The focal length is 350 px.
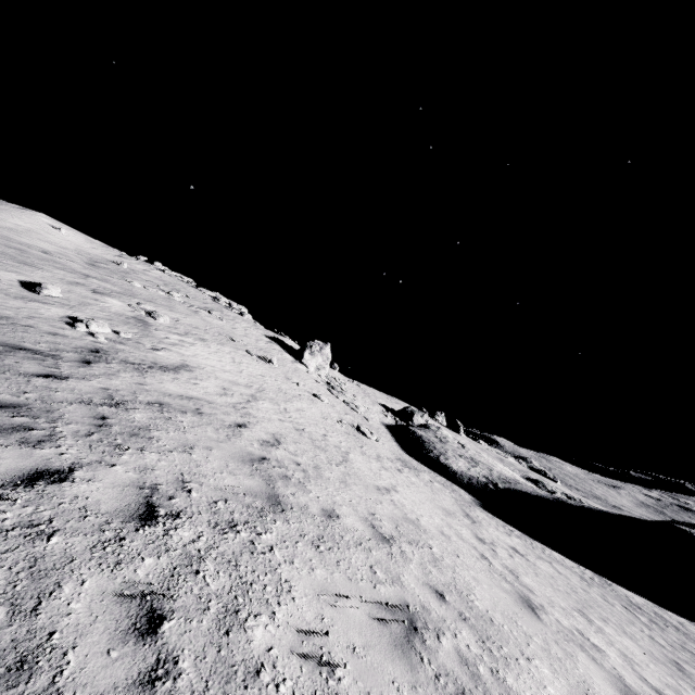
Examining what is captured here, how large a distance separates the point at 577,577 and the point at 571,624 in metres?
9.21

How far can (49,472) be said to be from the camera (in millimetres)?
3586

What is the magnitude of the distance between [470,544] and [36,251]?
83.7ft

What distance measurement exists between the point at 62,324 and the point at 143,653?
11980 mm

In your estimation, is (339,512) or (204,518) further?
(339,512)

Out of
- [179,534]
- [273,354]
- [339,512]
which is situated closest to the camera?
[179,534]

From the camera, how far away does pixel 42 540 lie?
2.73m

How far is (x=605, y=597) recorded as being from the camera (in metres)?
12.3

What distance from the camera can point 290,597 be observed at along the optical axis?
3412 millimetres

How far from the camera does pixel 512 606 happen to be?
5.97 m

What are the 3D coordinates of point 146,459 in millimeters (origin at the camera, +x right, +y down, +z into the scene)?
(-2763, 1541, 4766)

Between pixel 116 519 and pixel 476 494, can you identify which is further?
pixel 476 494

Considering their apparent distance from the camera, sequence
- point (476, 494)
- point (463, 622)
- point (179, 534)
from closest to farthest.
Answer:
point (179, 534)
point (463, 622)
point (476, 494)

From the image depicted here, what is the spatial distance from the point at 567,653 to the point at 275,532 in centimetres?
480

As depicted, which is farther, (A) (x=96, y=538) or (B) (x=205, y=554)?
(B) (x=205, y=554)

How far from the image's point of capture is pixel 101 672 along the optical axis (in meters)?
2.01

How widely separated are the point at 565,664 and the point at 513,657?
47.5 inches

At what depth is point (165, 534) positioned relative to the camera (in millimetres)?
3428

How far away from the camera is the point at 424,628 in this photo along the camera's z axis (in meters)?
4.02

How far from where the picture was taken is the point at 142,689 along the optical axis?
202cm

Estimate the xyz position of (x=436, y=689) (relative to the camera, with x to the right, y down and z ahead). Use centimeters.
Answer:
(80, 310, 315)

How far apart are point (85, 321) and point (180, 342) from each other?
4.97 m

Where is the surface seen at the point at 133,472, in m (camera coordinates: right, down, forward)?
(-2.63, 1.54, 4.26)
